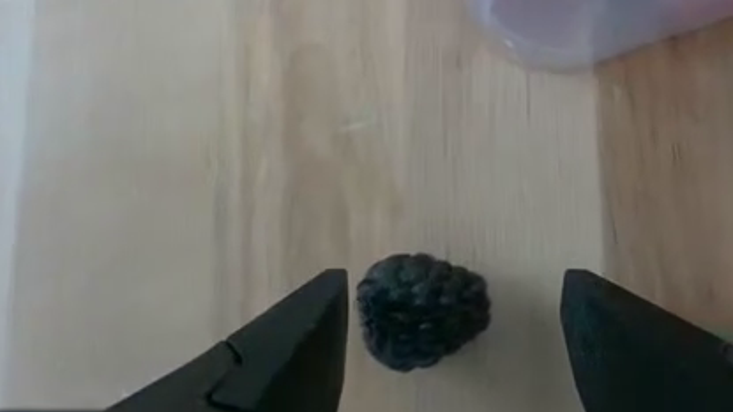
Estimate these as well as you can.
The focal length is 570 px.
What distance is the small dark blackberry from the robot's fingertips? 0.3 inches
